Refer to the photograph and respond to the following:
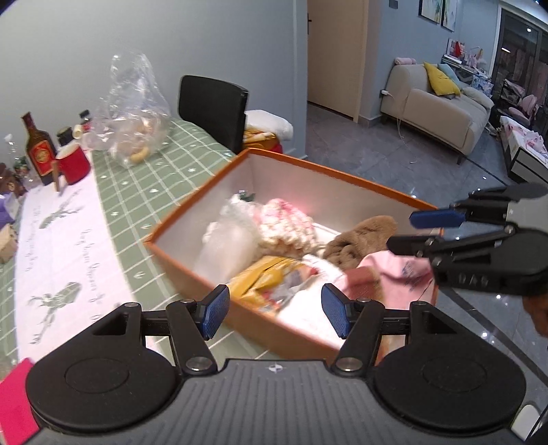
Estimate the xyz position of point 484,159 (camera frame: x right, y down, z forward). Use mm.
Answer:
(2220, -738, 1960)

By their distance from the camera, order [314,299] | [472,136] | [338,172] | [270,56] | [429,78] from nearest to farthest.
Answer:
[314,299]
[338,172]
[270,56]
[472,136]
[429,78]

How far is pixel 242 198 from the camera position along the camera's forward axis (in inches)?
14.25

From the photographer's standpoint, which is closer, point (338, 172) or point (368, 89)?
point (338, 172)

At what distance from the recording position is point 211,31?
31.84 inches

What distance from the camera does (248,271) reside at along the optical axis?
30.2 centimetres

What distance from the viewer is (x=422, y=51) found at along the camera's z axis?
6.904ft

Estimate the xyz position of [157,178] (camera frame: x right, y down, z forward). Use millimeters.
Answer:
(-268, -114, 533)

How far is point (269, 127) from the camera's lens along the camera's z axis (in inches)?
38.03

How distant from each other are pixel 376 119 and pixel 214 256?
2.518 m

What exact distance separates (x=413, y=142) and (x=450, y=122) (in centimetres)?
44.0

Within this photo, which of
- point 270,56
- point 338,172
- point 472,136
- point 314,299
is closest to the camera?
point 314,299

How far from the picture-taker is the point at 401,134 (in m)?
2.165

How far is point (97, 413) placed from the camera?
0.033 meters

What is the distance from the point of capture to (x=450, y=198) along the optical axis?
1.565m

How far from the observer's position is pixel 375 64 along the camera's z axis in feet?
5.922

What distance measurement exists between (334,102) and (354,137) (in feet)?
1.996

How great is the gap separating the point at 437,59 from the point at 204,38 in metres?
3.407

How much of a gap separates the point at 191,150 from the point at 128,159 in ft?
0.565

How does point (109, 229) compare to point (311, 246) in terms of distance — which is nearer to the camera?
point (311, 246)

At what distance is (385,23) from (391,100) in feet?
2.577

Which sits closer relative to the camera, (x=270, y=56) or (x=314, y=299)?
(x=314, y=299)

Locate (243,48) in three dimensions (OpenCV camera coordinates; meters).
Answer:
(-0.147, -0.834, 0.963)
